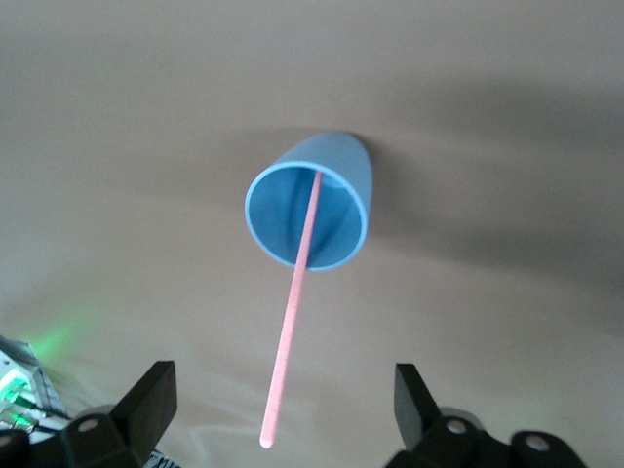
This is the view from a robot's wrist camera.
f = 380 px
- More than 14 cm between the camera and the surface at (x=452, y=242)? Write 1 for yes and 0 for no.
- 1
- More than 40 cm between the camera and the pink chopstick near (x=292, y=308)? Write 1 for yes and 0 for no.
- 0
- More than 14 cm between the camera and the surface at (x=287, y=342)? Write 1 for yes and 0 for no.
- 1
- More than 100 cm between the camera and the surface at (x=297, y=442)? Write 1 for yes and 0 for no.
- 0
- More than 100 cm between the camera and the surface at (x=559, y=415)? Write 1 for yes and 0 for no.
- 0
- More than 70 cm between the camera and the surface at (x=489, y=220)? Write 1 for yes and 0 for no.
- 0
